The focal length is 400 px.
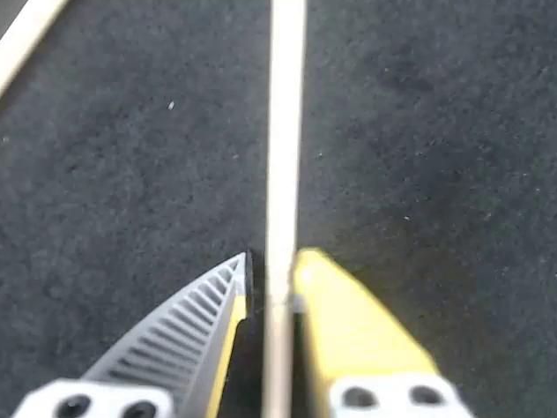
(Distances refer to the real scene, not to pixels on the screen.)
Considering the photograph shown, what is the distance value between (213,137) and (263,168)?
17 mm

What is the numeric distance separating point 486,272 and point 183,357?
0.330 feet

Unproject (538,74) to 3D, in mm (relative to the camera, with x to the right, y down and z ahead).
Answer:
(82, -42, 125)

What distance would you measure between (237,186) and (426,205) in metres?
0.06

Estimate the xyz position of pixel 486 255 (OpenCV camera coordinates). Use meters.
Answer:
(0.068, 0.015, 0.131)

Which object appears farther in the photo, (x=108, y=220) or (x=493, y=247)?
(x=493, y=247)

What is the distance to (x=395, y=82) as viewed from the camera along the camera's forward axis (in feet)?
0.39

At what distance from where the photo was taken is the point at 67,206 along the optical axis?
10.7 centimetres

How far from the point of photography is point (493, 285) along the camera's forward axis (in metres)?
0.13

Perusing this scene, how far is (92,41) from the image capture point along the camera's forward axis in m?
0.10

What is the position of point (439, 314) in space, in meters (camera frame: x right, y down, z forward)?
(0.053, 0.035, 0.131)

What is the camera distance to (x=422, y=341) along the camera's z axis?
0.13 m

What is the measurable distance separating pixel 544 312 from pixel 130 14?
0.16m

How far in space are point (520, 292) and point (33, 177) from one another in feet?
0.50

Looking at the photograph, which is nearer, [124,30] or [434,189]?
[124,30]

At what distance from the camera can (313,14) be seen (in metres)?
0.11

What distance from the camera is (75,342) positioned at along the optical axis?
11.2 cm

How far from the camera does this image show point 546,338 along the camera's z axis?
14.0cm

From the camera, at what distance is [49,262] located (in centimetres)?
10.8

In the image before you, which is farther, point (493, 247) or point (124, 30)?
point (493, 247)

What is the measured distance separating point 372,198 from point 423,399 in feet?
0.20
